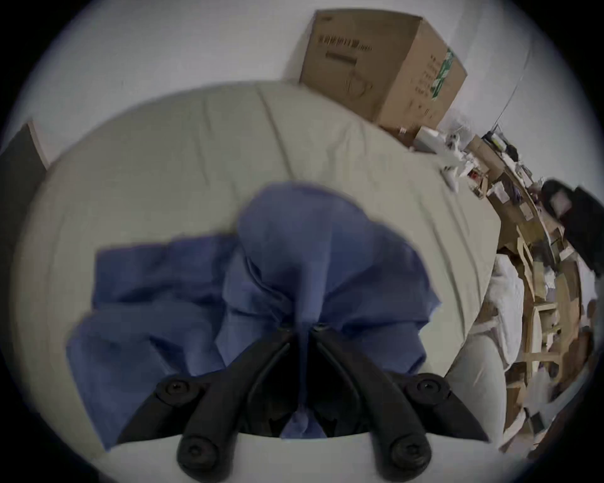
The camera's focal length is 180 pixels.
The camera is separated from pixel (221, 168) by 236 millimeters.
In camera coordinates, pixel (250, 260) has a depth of 147 millimeters.
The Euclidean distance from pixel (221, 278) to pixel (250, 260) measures 37 millimeters.
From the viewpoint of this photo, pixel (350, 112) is 534 millimeters away.
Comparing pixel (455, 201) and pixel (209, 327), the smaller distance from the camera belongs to pixel (209, 327).
